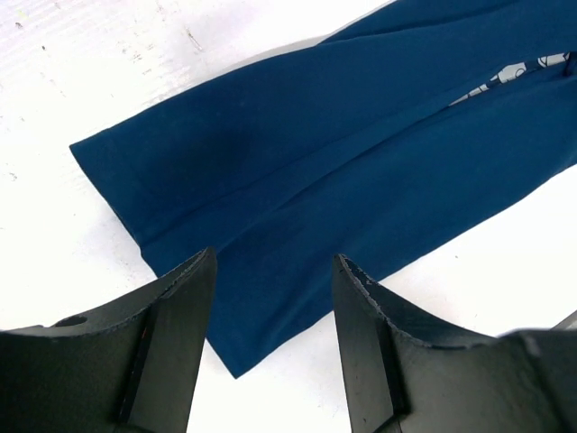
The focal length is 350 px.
Q: Which direction, left or right, aligns the end effector with the navy cloth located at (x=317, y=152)?
A: Right
Q: Is the gripper going to be short of the navy cloth even after moving 5 cm in the direction it points?
A: Yep
